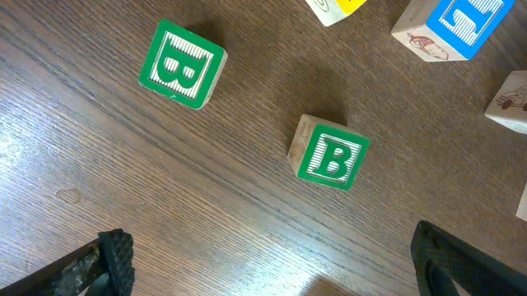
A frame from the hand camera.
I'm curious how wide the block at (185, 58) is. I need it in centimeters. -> 3.1 cm.
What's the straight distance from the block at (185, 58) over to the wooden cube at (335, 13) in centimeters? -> 7.2 cm.
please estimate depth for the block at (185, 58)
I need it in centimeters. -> 11.7 cm.
